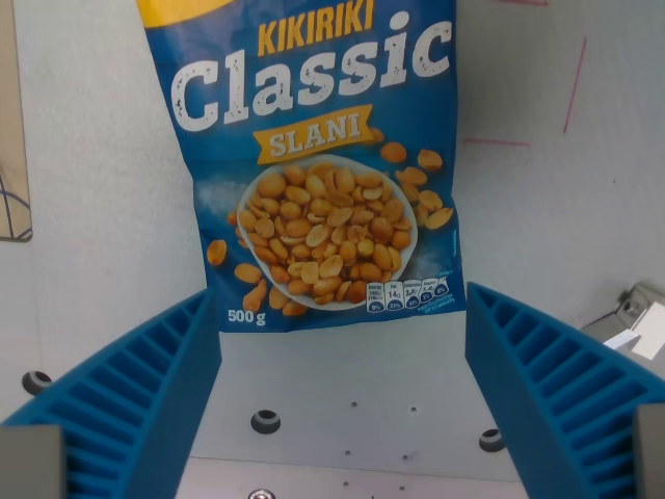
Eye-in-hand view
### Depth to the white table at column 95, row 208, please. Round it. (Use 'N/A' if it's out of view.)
0.33m

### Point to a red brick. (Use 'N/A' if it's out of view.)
N/A

